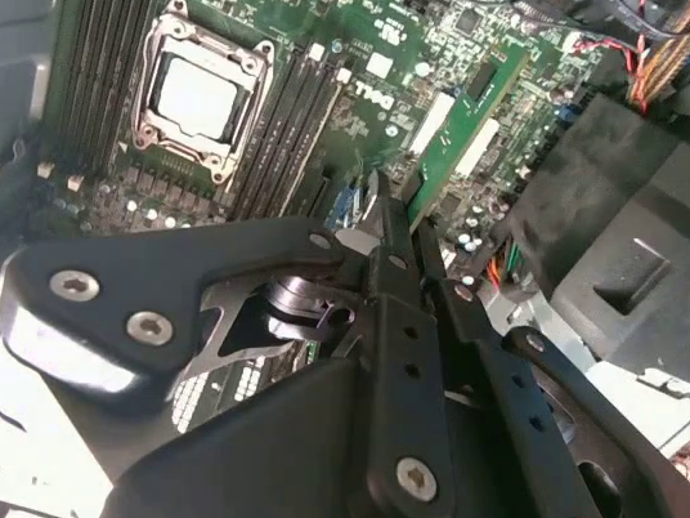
[request] Which of the CPU socket at <201, 93> and the spot at pixel <487, 343> is the camera farther from? Return JSON.
[reply] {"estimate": "CPU socket at <201, 93>"}
[request] How distant is the spot at pixel <211, 80> from the stick at <469, 130>, in cm? Return JSON.
[reply] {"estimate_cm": 22.0}
[request] What's the camera's distance to the stick at <469, 130>, in cm? Return JSON.
[reply] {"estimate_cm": 15.1}
[request] Which one is more in the foreground, the spot at pixel <205, 196> or the spot at pixel <144, 322>? Return JSON.
[reply] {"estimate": "spot at pixel <144, 322>"}
[request] Give me the range from the camera to the spot at pixel <178, 40>. (in cm) Return JSON.
[reply] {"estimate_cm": 31.0}
[request] what is distance between the spot at pixel <487, 343> and the CPU socket at <201, 93>
(in cm) Return JSON.
[reply] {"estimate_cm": 27.9}
[request] How far from the spot at pixel <205, 196> is the spot at pixel <178, 40>, in cm? Return JSON.
[reply] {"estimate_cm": 10.4}
